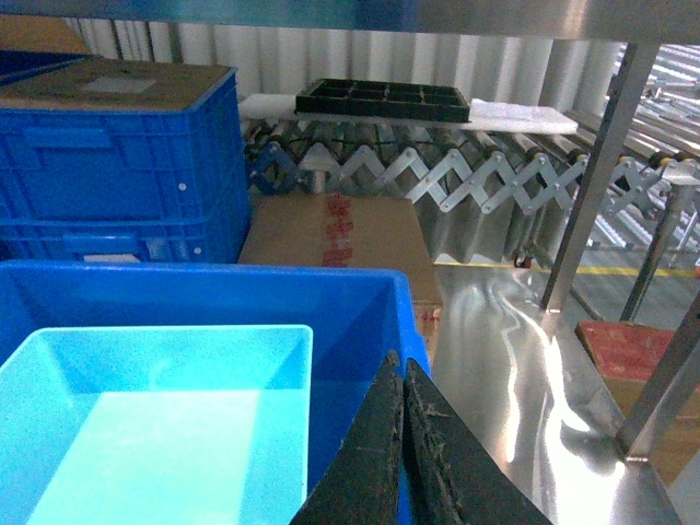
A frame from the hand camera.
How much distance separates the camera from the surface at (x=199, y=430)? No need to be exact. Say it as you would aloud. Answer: Fifty-one centimetres
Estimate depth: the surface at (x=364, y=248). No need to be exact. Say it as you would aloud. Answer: Ninety centimetres
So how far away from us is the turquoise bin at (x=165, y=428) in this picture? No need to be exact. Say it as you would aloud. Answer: Fifty-one centimetres
